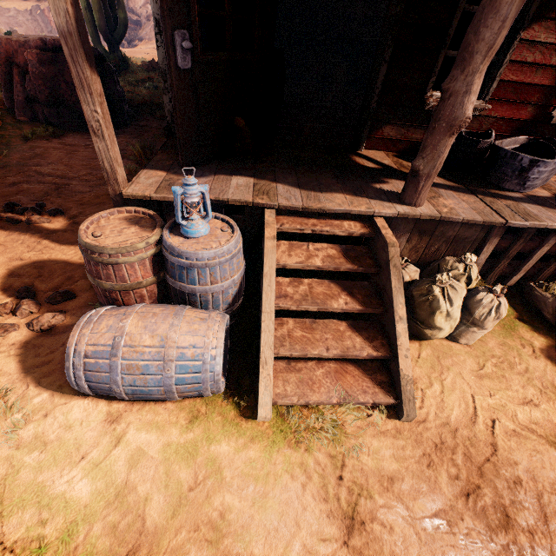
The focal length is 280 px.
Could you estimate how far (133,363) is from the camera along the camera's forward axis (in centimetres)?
183

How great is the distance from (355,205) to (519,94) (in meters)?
3.34

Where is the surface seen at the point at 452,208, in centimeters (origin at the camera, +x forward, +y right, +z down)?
(310, 194, -77)

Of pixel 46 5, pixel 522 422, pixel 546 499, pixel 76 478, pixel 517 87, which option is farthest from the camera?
pixel 46 5

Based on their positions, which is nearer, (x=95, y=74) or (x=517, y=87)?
(x=95, y=74)

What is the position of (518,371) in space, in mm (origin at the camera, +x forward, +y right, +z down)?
(2805, 2423, 942)

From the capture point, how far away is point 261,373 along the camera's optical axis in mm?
2158

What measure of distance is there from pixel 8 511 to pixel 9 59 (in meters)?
7.86

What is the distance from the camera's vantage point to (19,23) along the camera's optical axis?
2198cm

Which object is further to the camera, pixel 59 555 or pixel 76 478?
pixel 76 478

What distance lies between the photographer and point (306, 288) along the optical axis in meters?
2.66

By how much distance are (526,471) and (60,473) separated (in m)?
3.28

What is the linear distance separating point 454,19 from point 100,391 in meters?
5.34

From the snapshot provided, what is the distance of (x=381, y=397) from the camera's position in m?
2.27

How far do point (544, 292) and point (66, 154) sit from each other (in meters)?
7.90

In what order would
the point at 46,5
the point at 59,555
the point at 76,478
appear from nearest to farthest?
the point at 59,555 → the point at 76,478 → the point at 46,5

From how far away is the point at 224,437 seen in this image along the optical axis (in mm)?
2020

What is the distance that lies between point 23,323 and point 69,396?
39.3 inches

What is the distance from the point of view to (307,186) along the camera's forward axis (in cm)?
318

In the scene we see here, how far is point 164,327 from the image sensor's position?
6.33ft

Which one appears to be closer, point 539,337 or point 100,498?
point 100,498

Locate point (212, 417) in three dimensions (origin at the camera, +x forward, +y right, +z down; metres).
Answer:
(2.11, -0.50, 1.06)

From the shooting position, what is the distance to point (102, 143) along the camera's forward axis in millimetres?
2469
